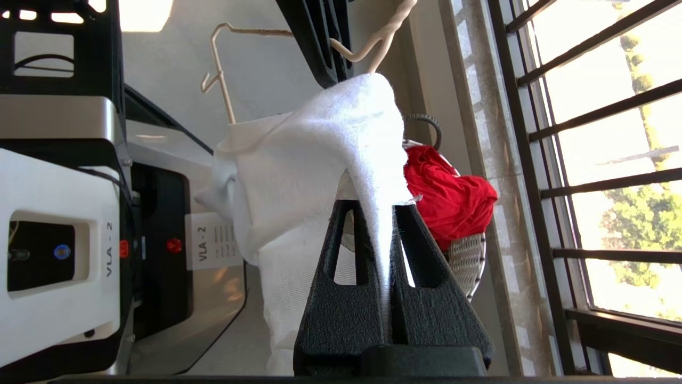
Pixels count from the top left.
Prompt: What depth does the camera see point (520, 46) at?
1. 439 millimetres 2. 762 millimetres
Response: 2. 762 millimetres

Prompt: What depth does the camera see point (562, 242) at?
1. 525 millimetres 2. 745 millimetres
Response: 2. 745 millimetres

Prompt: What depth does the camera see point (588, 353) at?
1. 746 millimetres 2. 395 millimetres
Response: 1. 746 millimetres

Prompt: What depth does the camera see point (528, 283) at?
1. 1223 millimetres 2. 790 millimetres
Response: 2. 790 millimetres

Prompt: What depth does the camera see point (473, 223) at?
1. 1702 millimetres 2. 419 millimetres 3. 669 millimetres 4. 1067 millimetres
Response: 3. 669 millimetres

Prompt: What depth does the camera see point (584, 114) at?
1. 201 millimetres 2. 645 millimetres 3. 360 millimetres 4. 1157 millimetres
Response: 2. 645 millimetres

